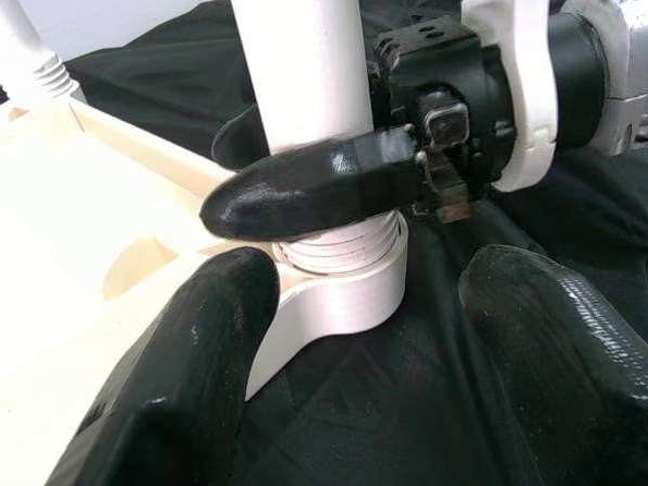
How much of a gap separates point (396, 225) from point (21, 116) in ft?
1.009

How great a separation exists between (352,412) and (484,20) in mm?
142

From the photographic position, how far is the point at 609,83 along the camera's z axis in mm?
136

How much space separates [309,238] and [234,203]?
0.030m

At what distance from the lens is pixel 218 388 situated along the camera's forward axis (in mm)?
64

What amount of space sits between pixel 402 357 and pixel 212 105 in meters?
0.258

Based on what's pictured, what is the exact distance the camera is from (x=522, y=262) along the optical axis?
8.3cm

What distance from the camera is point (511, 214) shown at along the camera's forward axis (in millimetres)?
235

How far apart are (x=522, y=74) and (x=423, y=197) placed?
0.045 meters

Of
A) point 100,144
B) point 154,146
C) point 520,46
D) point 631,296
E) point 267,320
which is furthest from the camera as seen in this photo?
point 100,144

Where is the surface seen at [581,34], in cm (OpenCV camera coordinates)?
(7.9, -6.5, 13.5)

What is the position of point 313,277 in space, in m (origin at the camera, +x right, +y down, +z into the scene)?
(-0.004, 0.013, 0.175)

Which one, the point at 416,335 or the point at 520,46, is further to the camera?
the point at 416,335

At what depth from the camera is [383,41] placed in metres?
0.153

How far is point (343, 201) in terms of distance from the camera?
13.4cm

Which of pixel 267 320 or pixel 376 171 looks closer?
pixel 267 320

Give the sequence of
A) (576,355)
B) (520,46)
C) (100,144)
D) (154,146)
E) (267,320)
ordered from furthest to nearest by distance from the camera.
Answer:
(100,144) > (154,146) > (520,46) > (267,320) > (576,355)

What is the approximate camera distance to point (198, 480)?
63mm

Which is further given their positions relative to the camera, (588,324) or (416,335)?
(416,335)

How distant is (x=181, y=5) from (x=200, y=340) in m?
0.597

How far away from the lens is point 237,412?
0.242 feet

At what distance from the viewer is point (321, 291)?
17.5 centimetres

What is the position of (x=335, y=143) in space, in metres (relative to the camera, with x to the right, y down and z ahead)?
(0.003, -0.030, 0.134)
